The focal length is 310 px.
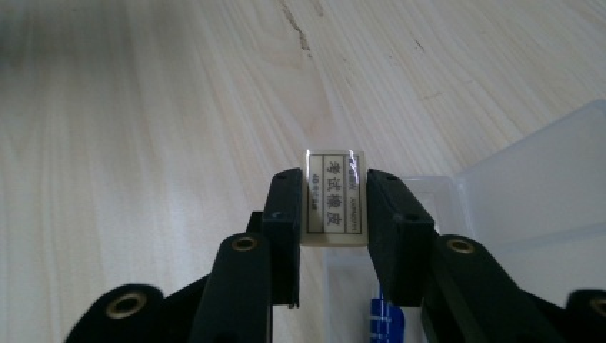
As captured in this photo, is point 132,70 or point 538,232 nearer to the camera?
point 538,232

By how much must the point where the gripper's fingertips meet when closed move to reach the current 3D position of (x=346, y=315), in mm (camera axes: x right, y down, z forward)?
(13, 66, 44)

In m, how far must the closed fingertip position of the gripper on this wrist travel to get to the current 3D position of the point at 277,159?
0.083

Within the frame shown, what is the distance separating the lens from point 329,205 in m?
0.085

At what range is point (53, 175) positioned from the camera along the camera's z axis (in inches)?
7.23

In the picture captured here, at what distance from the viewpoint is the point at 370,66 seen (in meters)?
0.223

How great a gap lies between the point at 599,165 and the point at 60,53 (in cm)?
31.0

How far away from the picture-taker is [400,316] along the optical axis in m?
0.148

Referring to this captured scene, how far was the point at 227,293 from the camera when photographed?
2.10 inches

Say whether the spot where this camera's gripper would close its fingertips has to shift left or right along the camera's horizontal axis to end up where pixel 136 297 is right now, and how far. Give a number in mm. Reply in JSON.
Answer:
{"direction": "left", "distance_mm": 40}

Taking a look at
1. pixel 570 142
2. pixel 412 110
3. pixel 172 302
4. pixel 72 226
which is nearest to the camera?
pixel 172 302

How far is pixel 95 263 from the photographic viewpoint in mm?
164

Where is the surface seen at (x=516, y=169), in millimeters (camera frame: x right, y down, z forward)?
(92, -1, 132)

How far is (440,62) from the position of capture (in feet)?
0.743

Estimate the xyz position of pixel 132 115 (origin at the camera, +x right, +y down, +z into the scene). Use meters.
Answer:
(-0.112, -0.037, 0.202)

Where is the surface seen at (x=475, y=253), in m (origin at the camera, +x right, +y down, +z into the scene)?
(0.036, 0.017, 0.065)

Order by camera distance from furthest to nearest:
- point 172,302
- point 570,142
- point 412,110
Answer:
point 412,110 → point 570,142 → point 172,302

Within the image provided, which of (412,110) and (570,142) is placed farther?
(412,110)

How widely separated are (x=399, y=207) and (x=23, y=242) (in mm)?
201

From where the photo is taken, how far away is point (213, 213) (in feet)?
0.579

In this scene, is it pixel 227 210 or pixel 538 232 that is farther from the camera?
pixel 227 210

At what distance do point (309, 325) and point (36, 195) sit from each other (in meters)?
0.171

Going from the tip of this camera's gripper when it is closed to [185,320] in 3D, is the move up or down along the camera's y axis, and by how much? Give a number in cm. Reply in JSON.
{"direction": "down", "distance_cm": 2.2}

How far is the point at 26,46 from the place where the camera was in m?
0.224

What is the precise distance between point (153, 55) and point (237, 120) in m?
0.086

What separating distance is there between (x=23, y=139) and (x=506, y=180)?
0.272 m

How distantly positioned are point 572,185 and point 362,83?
5.39 inches
